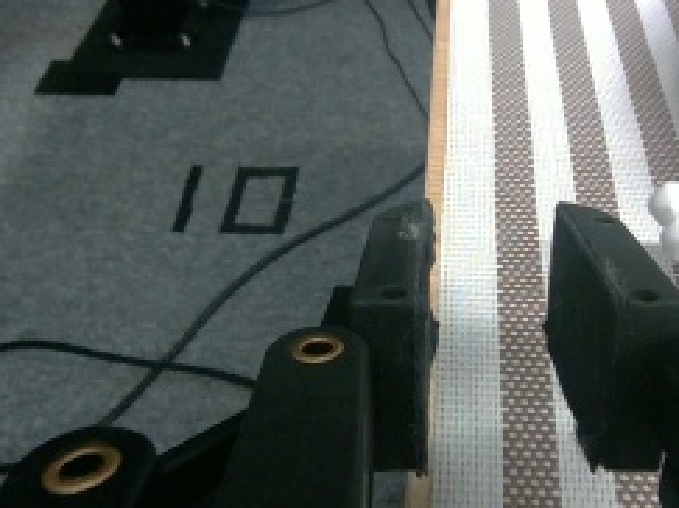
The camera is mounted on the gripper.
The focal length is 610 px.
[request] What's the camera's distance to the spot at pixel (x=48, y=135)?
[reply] The camera's distance to the spot at pixel (x=48, y=135) comes out to 118 cm.
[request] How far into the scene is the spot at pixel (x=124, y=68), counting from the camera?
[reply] Relative to the camera, the spot at pixel (x=124, y=68) sits at a depth of 128 cm.
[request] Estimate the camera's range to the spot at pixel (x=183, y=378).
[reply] The spot at pixel (x=183, y=378) is at a depth of 86 cm.
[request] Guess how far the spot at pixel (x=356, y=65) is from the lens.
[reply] The depth of the spot at pixel (x=356, y=65) is 123 cm.
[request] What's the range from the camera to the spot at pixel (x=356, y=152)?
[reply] The photo places the spot at pixel (x=356, y=152) at a depth of 108 cm.
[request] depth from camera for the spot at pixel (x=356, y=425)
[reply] The distance from the camera to the spot at pixel (x=356, y=425) is 6 cm.
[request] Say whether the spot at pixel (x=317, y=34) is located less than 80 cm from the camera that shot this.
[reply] no
